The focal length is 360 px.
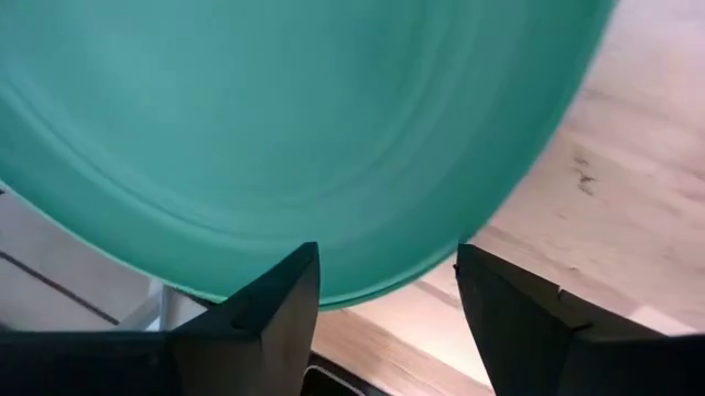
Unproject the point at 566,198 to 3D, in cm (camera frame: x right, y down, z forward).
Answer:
(7.9, -0.1, 13.4)

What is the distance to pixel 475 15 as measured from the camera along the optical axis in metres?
0.115

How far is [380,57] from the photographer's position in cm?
13.0

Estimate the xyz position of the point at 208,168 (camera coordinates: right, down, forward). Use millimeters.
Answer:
(-72, -15, 172)

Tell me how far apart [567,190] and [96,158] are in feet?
0.707

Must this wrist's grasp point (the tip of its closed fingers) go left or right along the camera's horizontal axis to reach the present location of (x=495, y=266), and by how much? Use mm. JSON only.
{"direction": "right", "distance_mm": 23}

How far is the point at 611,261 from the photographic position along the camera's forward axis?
0.138 meters

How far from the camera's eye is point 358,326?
209 millimetres

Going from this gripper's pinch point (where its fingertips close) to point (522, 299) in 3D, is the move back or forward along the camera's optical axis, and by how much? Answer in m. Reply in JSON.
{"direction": "back", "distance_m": 0.039}

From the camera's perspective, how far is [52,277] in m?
1.877

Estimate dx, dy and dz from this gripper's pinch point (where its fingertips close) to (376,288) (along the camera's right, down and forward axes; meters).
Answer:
(-0.003, 0.017, 0.034)

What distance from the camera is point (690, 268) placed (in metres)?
0.130

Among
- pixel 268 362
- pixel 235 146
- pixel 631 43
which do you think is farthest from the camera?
pixel 235 146

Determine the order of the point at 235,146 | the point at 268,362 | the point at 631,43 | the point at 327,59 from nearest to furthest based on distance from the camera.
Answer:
1. the point at 268,362
2. the point at 631,43
3. the point at 327,59
4. the point at 235,146

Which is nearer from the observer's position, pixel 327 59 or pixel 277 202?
pixel 327 59

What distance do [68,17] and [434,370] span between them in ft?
0.818

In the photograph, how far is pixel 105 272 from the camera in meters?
1.726

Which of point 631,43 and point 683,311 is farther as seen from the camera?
point 683,311

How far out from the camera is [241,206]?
17.5 centimetres

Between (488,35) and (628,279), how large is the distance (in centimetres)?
11.0

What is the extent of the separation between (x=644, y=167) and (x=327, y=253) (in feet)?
0.406

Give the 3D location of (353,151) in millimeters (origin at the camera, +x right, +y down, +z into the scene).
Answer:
(-2, -21, 150)

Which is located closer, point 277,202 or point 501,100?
point 501,100

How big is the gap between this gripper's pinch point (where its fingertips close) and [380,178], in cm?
4.9

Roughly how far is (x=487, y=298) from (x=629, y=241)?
0.086 metres

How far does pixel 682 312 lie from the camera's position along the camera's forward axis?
5.47 inches

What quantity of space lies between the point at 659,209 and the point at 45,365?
16.4 centimetres
